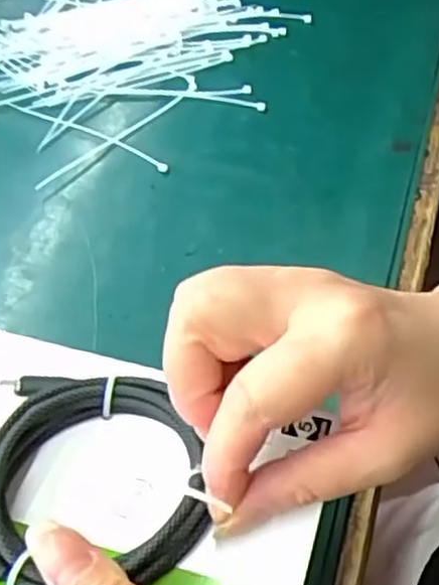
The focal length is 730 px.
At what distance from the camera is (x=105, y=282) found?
387 mm

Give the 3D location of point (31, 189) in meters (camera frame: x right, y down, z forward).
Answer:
(-0.106, -0.059, 0.427)

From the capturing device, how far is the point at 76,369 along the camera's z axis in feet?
0.946

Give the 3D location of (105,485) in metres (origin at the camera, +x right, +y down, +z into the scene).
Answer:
(-0.039, 0.067, 0.263)

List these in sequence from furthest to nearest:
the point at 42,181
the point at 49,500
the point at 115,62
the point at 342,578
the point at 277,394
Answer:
the point at 115,62, the point at 42,181, the point at 342,578, the point at 49,500, the point at 277,394

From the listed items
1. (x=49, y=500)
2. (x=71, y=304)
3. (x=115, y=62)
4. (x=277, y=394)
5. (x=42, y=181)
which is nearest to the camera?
(x=277, y=394)

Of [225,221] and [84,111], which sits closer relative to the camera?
[225,221]

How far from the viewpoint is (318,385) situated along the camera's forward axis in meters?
0.219

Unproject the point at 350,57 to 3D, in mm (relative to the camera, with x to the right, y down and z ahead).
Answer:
(86, -153, 465)

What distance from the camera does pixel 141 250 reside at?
1.297 feet

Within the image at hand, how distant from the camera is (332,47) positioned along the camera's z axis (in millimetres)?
471

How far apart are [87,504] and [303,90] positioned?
11.38 inches

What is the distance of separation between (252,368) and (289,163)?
21.4 centimetres

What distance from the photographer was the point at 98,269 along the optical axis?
39.2cm

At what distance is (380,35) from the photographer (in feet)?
1.560

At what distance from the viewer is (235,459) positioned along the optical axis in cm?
22.6

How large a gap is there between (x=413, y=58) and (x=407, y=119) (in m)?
0.057

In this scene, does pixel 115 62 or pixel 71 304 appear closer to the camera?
pixel 71 304

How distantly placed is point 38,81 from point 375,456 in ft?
1.111

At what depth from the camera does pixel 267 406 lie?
218 mm

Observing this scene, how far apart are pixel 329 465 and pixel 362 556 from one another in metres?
0.087

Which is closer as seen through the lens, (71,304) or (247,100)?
(71,304)

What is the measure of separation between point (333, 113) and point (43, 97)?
0.587 feet
